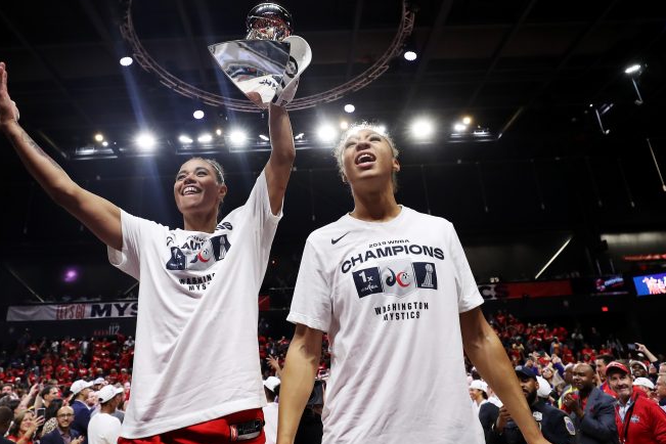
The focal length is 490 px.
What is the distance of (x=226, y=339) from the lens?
1.79 m

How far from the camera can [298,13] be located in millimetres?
10345

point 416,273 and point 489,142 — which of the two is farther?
point 489,142

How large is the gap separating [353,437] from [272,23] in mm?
1697

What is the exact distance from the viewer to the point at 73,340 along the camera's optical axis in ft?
55.1

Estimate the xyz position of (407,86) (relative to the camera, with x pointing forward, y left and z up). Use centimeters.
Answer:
(1363, -206, 381)

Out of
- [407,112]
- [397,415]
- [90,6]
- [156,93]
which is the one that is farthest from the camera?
[407,112]

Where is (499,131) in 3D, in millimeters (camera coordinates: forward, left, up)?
(17923, -5924, 3291)

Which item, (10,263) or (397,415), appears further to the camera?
(10,263)

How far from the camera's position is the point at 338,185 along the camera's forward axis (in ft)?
68.5

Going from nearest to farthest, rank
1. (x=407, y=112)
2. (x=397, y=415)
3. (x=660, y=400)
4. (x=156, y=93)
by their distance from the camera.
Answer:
1. (x=397, y=415)
2. (x=660, y=400)
3. (x=156, y=93)
4. (x=407, y=112)

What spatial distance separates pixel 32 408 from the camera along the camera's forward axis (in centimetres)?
748

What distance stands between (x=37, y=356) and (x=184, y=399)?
1751cm

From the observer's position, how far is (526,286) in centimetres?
1810

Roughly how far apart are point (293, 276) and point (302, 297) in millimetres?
17996

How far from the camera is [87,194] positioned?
1889mm

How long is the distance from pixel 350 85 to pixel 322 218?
10.9 meters

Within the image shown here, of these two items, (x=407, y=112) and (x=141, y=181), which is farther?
(x=141, y=181)

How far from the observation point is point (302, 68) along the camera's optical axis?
1901 mm

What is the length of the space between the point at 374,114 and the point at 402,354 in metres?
14.2

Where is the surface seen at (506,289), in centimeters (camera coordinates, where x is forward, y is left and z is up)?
(1806, -606, -229)

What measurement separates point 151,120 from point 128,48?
13.4ft

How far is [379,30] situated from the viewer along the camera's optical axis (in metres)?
11.0
